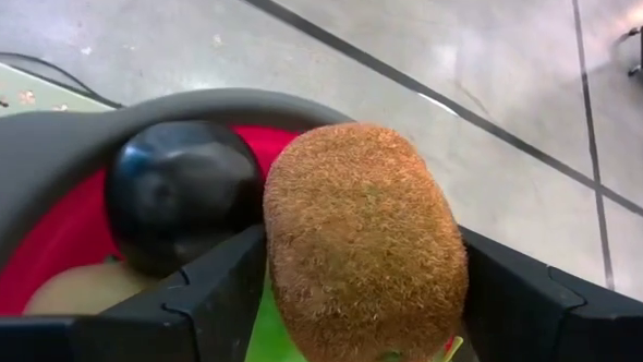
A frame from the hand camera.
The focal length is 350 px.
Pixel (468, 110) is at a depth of 1.918 metres.
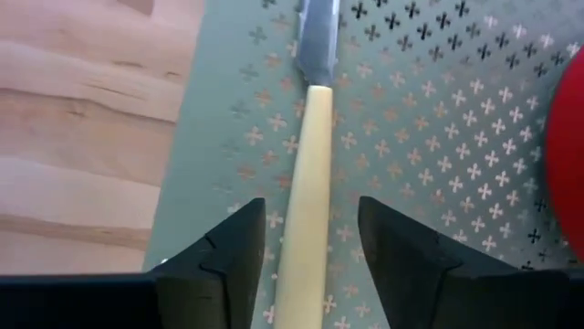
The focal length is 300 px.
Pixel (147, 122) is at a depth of 0.244 metres.
